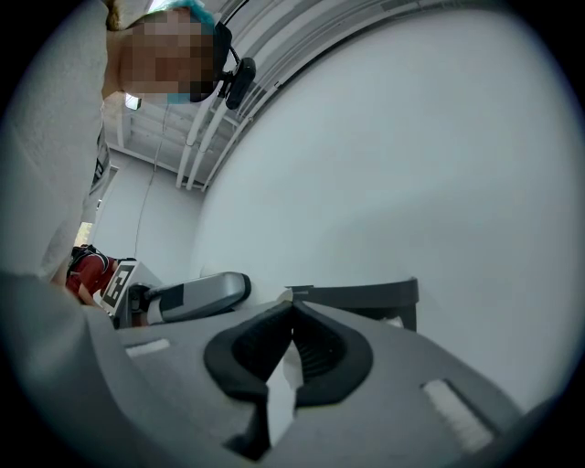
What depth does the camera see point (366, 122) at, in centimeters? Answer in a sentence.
The depth of point (366, 122) is 27.2 cm.

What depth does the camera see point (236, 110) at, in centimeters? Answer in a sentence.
The depth of point (236, 110) is 113.4 cm.

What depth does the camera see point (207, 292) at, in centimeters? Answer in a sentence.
The depth of point (207, 292) is 9.2 cm.

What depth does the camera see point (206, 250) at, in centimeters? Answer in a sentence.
The depth of point (206, 250) is 102.4 cm.

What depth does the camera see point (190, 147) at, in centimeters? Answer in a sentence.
The depth of point (190, 147) is 133.9 cm.

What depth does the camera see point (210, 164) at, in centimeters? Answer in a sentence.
The depth of point (210, 164) is 191.3 cm.

